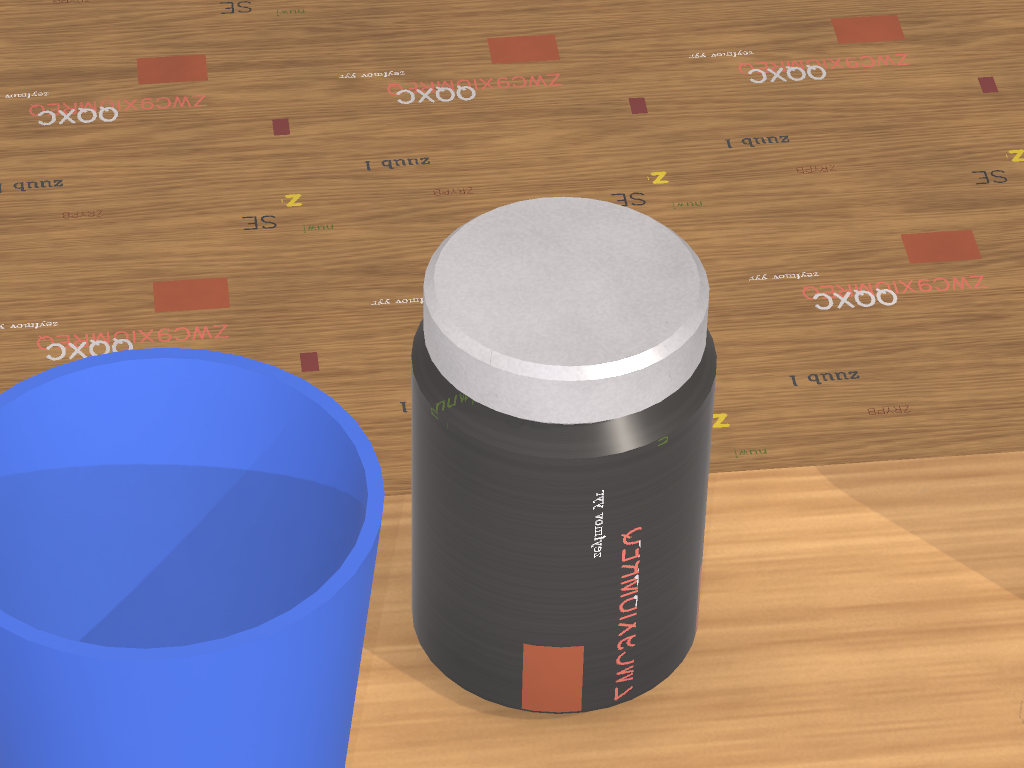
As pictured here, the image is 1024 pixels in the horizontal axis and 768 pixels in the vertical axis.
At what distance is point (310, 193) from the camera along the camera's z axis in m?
2.129

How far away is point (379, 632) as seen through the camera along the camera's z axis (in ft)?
2.515

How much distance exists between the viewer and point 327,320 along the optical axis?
6.695ft

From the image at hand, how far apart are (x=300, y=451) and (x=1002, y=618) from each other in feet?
0.600

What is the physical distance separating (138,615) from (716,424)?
50.81 inches

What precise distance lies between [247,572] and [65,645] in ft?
0.283

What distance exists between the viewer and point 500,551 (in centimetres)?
71.4

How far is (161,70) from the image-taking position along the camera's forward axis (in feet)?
7.281

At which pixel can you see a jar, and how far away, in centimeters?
(560,454), 69.4 centimeters

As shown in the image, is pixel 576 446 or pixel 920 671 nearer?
pixel 576 446

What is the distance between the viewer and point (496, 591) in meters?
0.722

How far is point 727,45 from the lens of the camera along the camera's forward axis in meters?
2.250

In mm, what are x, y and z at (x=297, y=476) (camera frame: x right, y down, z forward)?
(-41, 17, 674)

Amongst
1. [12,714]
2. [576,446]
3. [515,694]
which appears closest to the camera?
[12,714]

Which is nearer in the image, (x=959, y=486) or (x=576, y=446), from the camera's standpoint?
(x=576, y=446)

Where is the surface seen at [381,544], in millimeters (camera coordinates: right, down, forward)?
(-29, 35, 787)

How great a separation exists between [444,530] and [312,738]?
0.084 meters

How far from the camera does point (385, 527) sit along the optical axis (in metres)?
0.791
